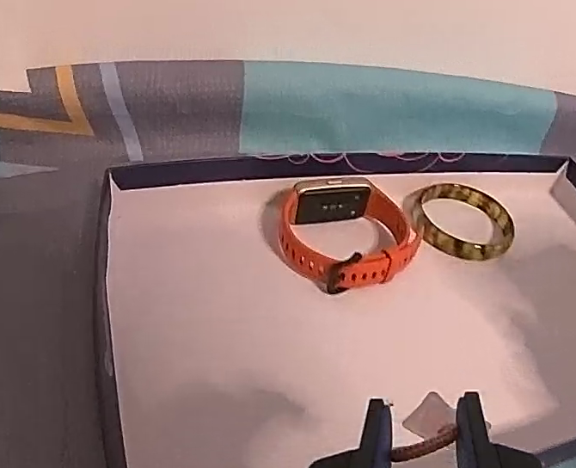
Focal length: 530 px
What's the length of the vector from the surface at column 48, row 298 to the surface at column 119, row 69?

Around 157 millimetres.

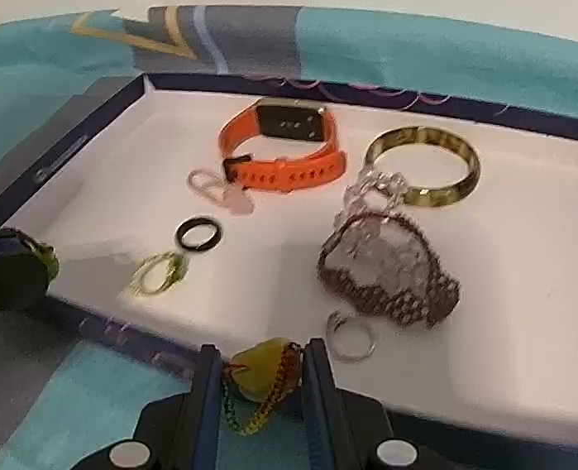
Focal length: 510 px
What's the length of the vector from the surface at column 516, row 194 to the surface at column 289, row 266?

Around 124 millimetres.

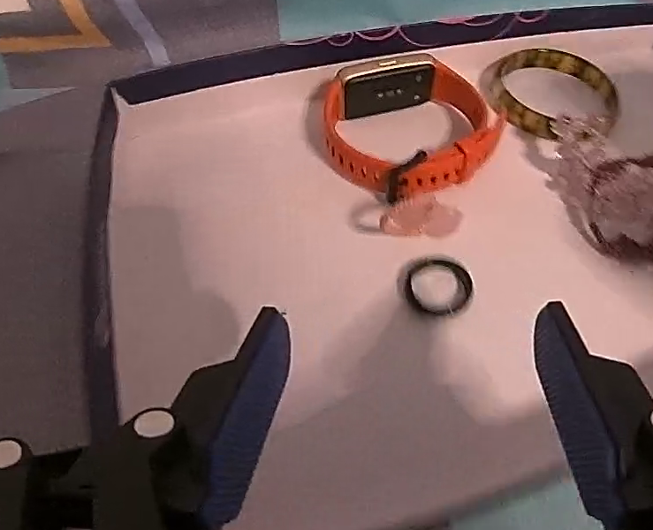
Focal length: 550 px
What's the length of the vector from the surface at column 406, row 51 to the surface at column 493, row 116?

Around 53 millimetres.

